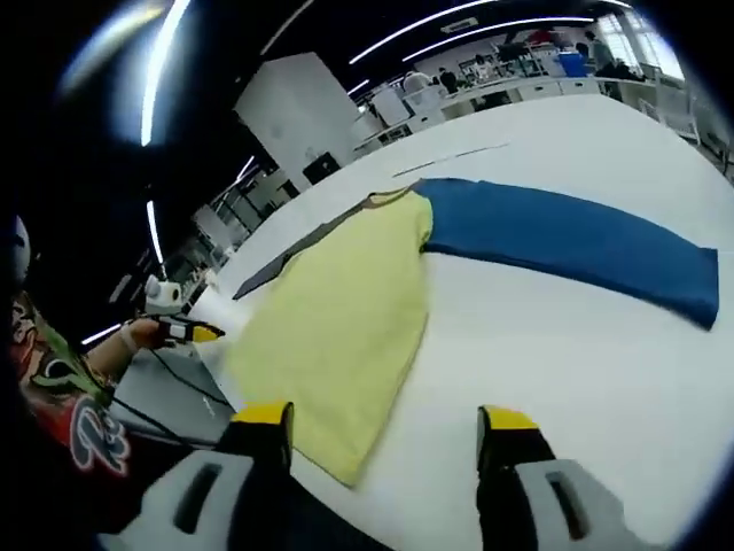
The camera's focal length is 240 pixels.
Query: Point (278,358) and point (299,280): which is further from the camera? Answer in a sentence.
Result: As for point (278,358) and point (299,280), the farther away is point (299,280).
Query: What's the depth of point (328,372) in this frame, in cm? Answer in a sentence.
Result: The camera sees point (328,372) at a depth of 20.1 cm.
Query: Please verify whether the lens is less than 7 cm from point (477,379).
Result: nope
